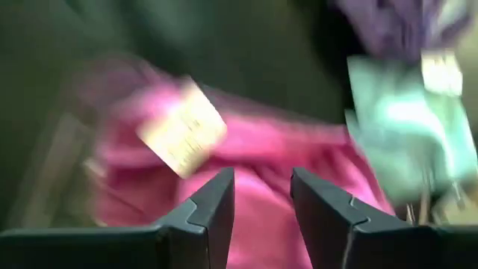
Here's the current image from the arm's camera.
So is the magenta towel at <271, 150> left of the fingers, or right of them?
right
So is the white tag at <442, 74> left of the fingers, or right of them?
right
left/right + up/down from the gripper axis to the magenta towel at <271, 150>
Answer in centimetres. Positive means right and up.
1.2, -2.3
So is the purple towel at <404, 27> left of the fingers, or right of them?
right
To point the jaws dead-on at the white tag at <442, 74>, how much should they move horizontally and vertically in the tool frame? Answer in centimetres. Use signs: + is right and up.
18.1, 2.9
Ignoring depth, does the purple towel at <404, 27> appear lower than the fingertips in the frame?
no
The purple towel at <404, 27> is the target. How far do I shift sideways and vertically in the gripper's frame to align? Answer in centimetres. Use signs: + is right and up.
15.1, 7.2
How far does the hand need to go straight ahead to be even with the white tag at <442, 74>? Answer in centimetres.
14.1
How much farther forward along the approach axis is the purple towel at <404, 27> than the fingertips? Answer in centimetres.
16.8
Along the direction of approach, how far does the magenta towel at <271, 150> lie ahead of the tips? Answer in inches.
3.0
